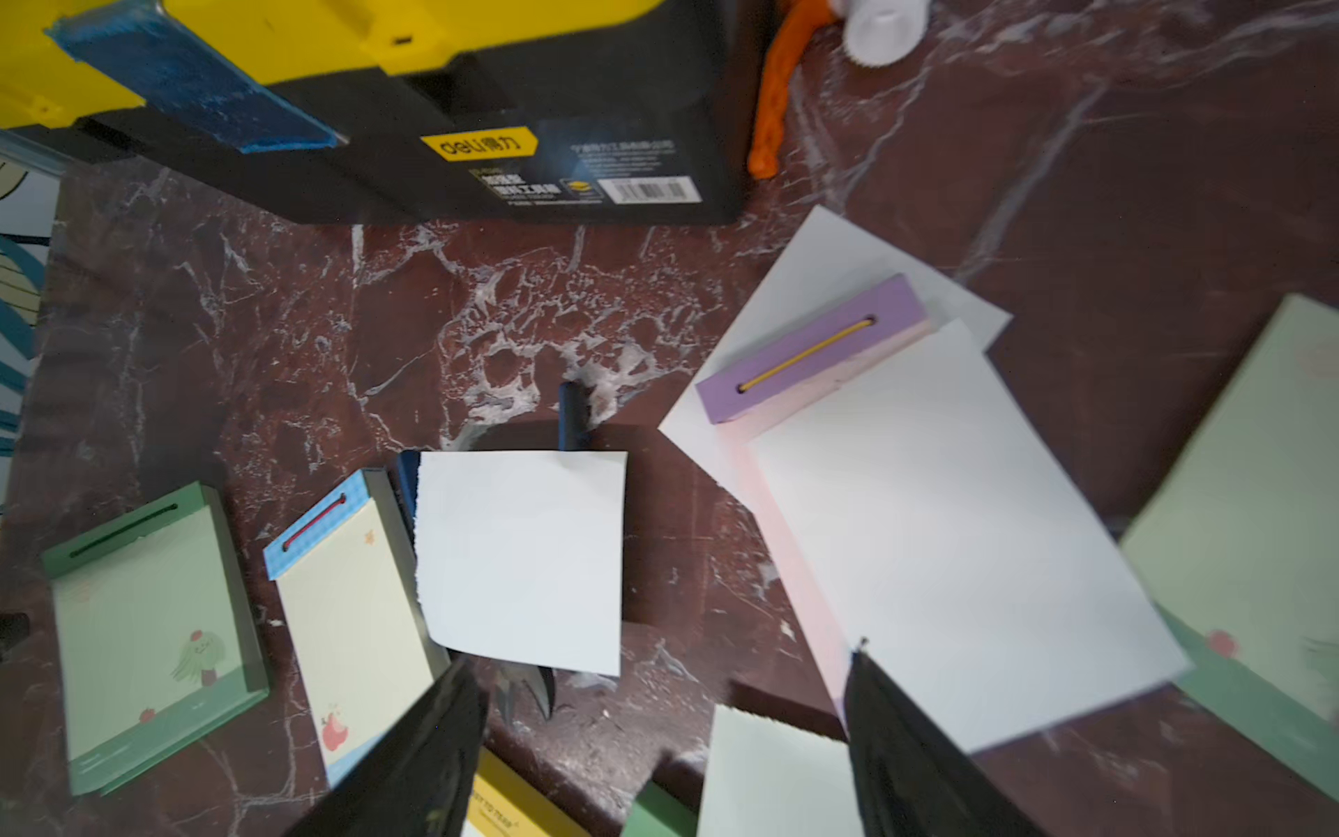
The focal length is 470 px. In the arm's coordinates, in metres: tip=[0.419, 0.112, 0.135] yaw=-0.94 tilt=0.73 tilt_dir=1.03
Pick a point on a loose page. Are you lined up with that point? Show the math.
Loose page: pixel (521, 557)
Where the gripper would land, going straight down: (751, 589)
Gap right in the picture ≈ -0.108 m
Gap up in the picture ≈ 0.010 m
Picture right, in the arm's axes = (cos(yaw), sin(yaw)) = (cos(-0.94), sin(-0.94)) = (0.590, -0.808)
Picture up, in the arm's axes = (-sin(yaw), cos(yaw)) = (0.808, 0.590)
Move = gap right × picture right + gap up × picture up = -0.108 × (0.590, -0.808) + 0.010 × (0.808, 0.590) = (-0.056, 0.093) m
Target = tip + move = (0.419, 0.112) + (-0.056, 0.093) = (0.363, 0.205) m
Distance to move = √((-0.056)² + 0.093²) = 0.109 m
Lined up (within 0.02 m)? 0.109 ≥ 0.02, so no
